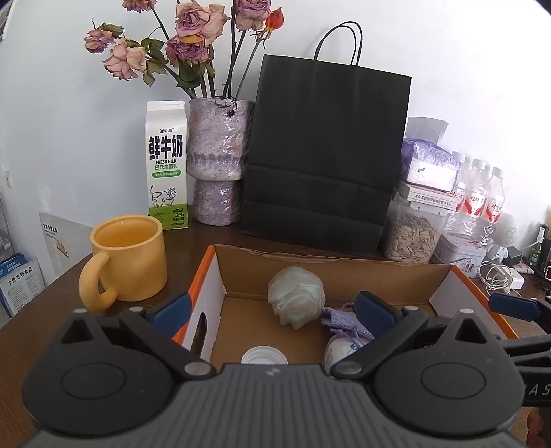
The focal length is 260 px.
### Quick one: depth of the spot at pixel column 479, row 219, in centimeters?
43.5 centimeters

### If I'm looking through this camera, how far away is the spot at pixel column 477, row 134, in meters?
0.408 meters

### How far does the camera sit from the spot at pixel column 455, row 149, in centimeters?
43.5 centimeters

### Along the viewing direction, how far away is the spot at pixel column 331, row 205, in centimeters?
42.8 centimeters

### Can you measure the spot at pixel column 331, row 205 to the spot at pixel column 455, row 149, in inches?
12.7 inches

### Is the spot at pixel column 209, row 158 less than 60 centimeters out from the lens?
yep

